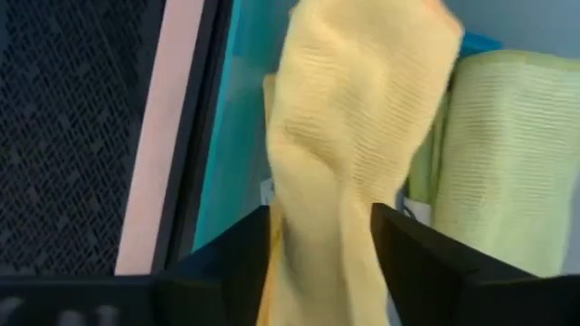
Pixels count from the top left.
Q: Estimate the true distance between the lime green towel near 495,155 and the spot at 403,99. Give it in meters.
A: 0.049
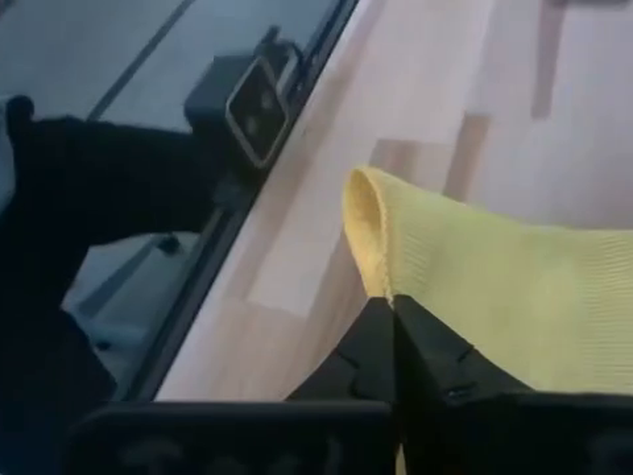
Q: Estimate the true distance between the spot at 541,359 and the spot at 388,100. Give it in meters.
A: 0.165
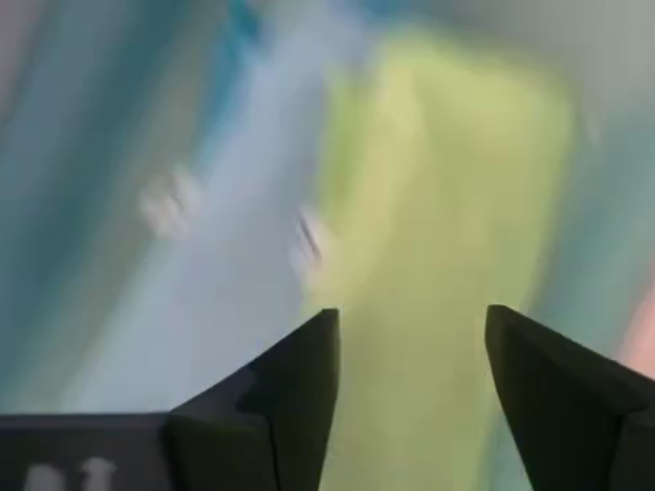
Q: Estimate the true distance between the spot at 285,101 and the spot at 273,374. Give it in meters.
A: 0.148
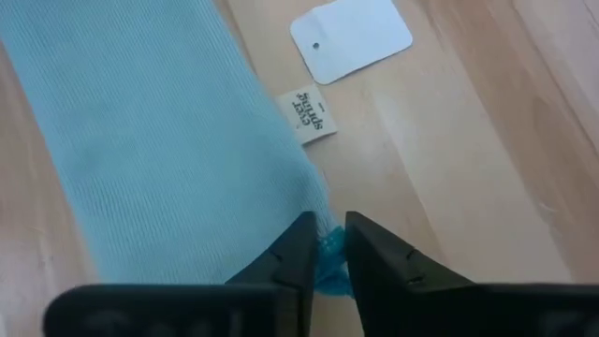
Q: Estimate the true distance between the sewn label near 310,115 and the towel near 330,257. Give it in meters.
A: 0.061
